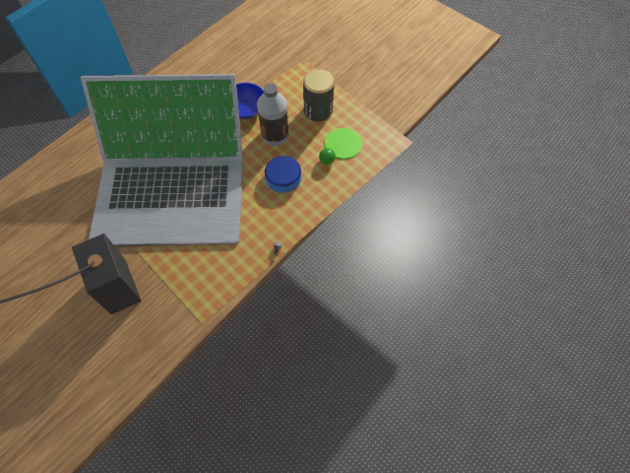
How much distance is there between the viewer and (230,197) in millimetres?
1157

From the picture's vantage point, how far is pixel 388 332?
199.0cm

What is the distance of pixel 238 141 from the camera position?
1177mm

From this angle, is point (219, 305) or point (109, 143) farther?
point (109, 143)

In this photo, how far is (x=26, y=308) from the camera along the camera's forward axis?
3.438 feet

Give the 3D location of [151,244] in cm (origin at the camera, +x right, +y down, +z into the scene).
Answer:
(-35.7, 1.8, 110.5)

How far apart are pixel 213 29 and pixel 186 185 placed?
52.7cm

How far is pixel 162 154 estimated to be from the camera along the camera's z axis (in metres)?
1.190

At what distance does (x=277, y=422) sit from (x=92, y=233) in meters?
1.053

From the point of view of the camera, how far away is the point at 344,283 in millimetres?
2083

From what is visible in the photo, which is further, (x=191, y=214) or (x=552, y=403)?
(x=552, y=403)

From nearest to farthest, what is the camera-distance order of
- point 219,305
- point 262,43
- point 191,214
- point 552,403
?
point 219,305, point 191,214, point 262,43, point 552,403

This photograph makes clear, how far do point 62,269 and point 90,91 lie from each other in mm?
390

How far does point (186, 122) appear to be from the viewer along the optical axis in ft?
3.763

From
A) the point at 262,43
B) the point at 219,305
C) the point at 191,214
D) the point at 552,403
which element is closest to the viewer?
the point at 219,305

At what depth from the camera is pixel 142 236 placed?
1111mm

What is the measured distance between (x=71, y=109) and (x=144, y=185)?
155.7cm

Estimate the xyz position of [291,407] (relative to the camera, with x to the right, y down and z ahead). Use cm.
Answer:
(-8.5, 62.7, 186.0)

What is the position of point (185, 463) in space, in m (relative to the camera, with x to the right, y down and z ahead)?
(-0.453, 0.793, 1.772)

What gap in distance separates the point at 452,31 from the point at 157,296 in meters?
1.067

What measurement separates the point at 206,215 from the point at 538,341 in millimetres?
1473

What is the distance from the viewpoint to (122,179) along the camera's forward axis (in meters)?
1.176
